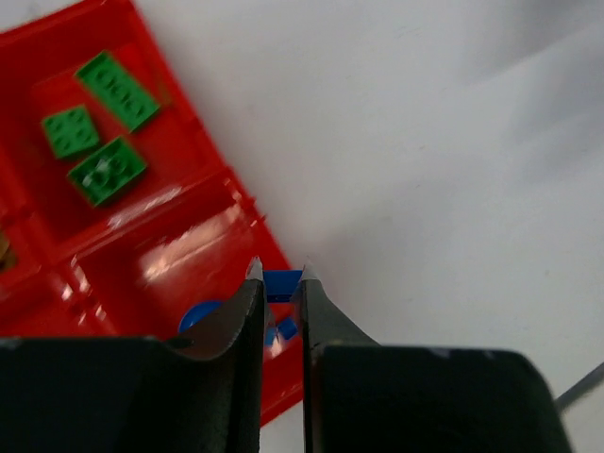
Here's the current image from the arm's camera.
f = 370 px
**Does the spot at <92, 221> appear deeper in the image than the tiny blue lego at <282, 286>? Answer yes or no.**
yes

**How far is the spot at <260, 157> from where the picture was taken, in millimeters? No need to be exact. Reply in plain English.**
From where the picture was taken, the spot at <260, 157> is about 321 millimetres away.

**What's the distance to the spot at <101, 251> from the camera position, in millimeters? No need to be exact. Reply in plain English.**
The z-distance from the camera to the spot at <101, 251> is 223 millimetres.

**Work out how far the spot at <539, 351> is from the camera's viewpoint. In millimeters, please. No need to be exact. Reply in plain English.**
The depth of the spot at <539, 351> is 359 millimetres.

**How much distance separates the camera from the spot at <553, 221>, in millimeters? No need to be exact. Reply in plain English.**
Along the camera's viewing axis, the spot at <553, 221> is 370 millimetres out.

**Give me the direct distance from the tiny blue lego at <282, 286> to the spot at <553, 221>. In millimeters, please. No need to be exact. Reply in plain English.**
The distance of the tiny blue lego at <282, 286> from the spot at <553, 221> is about 361 millimetres.

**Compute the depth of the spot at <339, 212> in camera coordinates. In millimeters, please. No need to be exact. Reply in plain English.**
The scene depth at the spot at <339, 212> is 331 millimetres.

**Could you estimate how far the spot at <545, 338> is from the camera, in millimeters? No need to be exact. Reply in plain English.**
The distance between the lens and the spot at <545, 338> is 361 millimetres.

